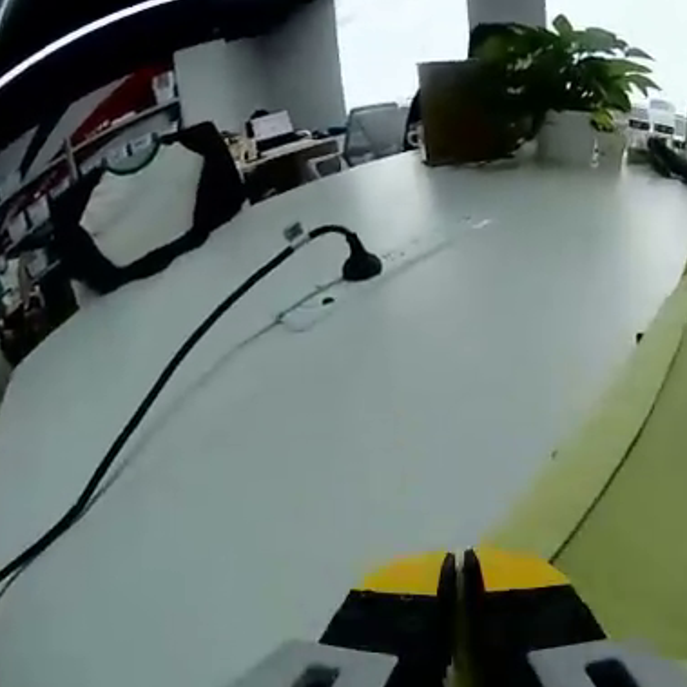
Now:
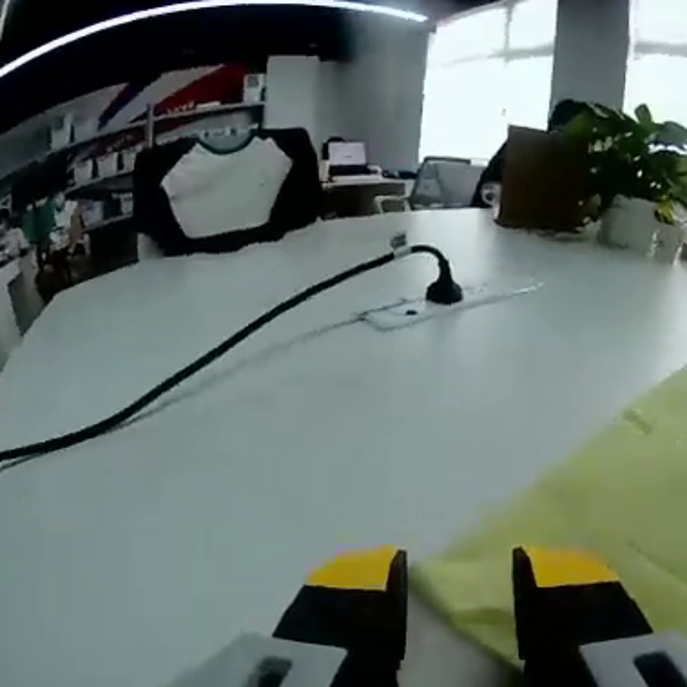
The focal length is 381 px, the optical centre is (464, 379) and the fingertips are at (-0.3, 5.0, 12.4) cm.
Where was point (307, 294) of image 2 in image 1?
[216, 315]
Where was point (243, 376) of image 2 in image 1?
[181, 415]
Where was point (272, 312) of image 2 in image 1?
[188, 343]
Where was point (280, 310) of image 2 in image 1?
[195, 339]
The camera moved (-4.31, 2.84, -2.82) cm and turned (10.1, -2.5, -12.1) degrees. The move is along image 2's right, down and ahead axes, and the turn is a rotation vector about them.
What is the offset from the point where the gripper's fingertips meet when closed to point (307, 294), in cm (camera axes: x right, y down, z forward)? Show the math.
Same point in image 1: (216, 315)
Lens distortion: too large to triangulate
Depth ≈ 27.8 cm
Right of the camera ≈ -12.4 cm
Down from the camera ≈ -6.7 cm
Offset = (right, down, depth) − fingertips = (-12.4, -6.7, 27.8) − (-0.3, 5.0, 12.4) = (-12.1, -11.7, 15.4) cm
Between the fingers? no
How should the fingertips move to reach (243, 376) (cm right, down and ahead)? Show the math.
Same point in image 1: (181, 415)
Lens distortion: too large to triangulate
Depth ≈ 24.0 cm
Right of the camera ≈ -15.8 cm
Down from the camera ≈ -0.2 cm
Offset = (right, down, depth) − fingertips = (-15.8, -0.2, 24.0) − (-0.3, 5.0, 12.4) = (-15.5, -5.2, 11.6) cm
Between the fingers? no
